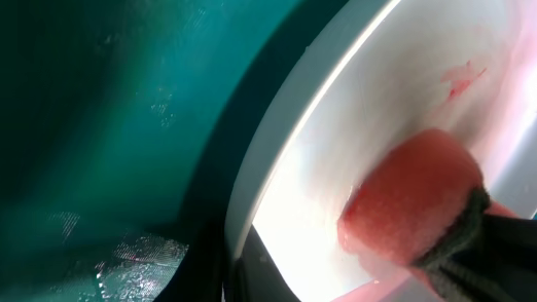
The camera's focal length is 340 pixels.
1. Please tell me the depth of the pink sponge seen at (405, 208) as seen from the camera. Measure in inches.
4.4 inches
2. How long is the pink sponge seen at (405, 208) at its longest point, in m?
0.051 meters
